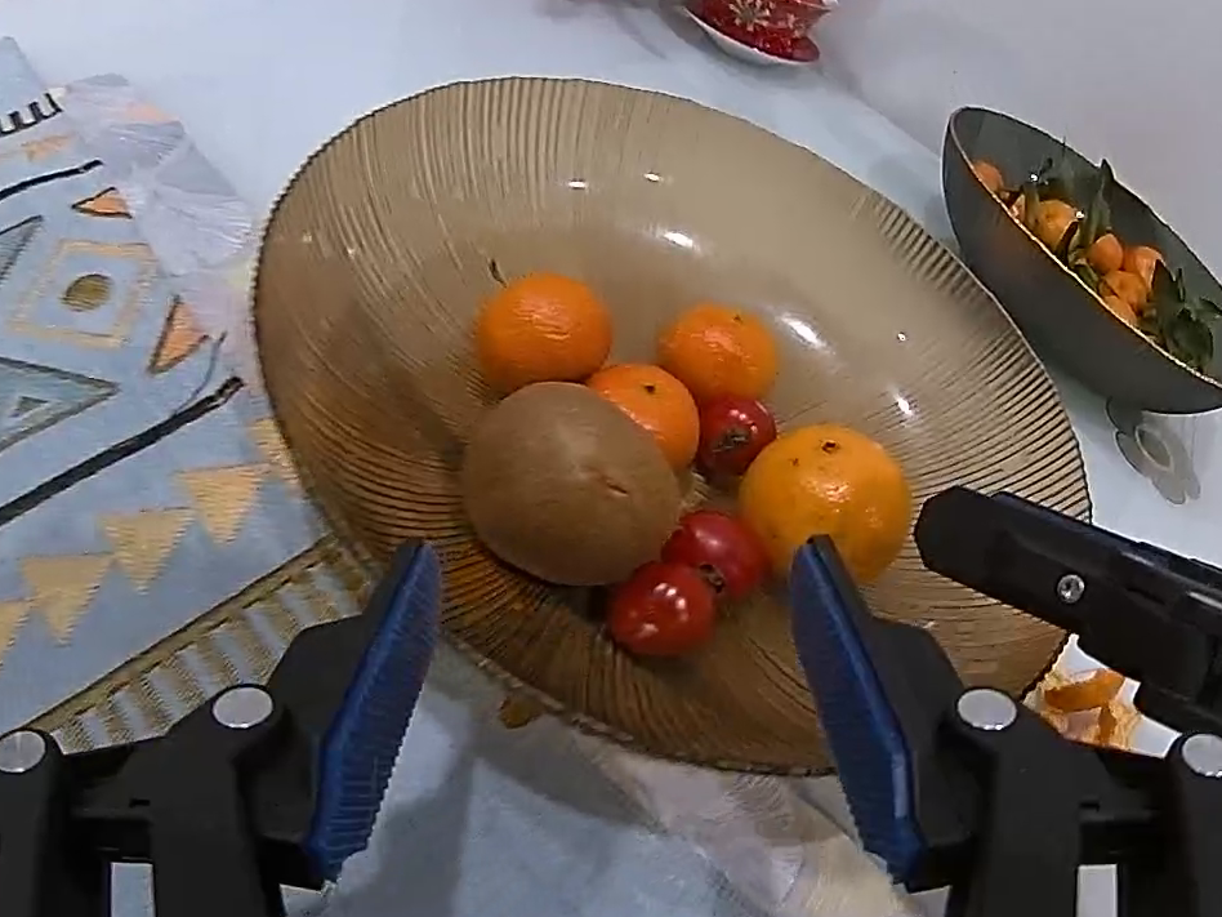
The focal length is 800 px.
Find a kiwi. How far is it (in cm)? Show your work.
Position in the image: (570, 490)
Edge pixels: (473, 433), (663, 542)
Size in the image = √((663 − 473)² + (542 − 433)²) = 219 px
Actual size ≈ 5.8 cm
Depth = focal length × actual size / size in the image = 800 × 5.8 / 219 = 21.2 cm
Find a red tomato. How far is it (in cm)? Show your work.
Position in the image: (663, 613)
Edge pixels: (610, 606), (714, 611)
Size in the image = √((714 − 610)² + (611 − 606)²) = 104 px
Actual size ≈ 2.9 cm
Depth = focal length × actual size / size in the image = 800 × 2.9 / 104 = 22.3 cm
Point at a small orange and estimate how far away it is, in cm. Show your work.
Position in the image: (542, 328)
Edge pixels: (474, 340), (610, 318)
Size in the image = √((610 − 474)² + (340 − 318)²) = 138 px
Actual size ≈ 4.5 cm
Depth = focal length × actual size / size in the image = 800 × 4.5 / 138 = 26.1 cm
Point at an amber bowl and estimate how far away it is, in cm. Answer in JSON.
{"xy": [656, 199], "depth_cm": 32.7}
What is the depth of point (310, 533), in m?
0.200
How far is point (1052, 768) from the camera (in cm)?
6.2
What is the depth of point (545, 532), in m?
0.198
